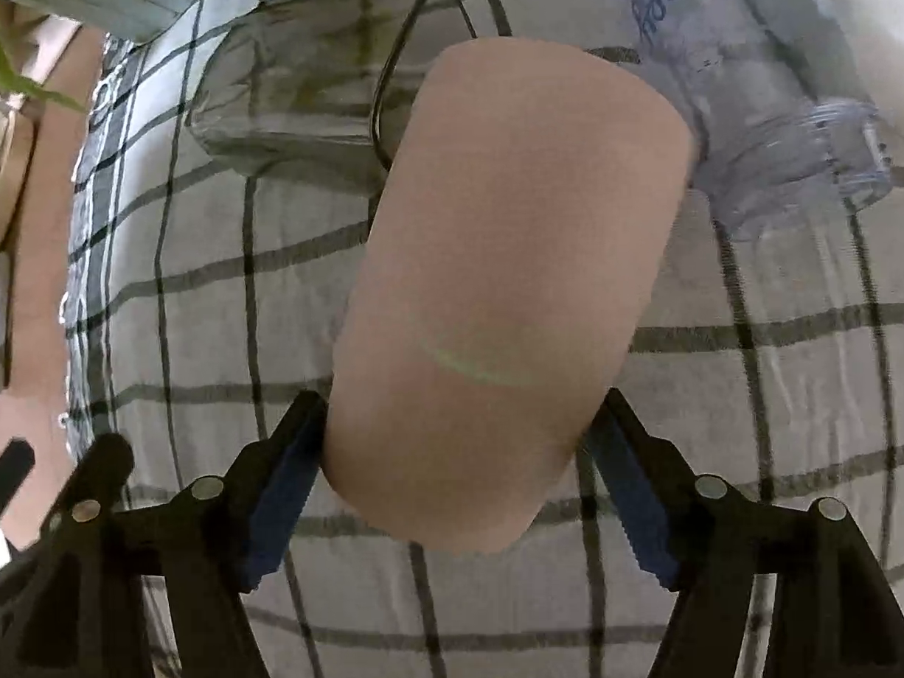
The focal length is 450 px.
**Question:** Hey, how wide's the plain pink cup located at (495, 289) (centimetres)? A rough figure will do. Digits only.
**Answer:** 6

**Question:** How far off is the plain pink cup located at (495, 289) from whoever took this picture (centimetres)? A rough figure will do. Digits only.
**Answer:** 8

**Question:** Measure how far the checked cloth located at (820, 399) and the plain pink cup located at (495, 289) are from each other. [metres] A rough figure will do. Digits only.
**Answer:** 0.12

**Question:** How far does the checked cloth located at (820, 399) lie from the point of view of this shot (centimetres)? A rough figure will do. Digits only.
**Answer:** 11

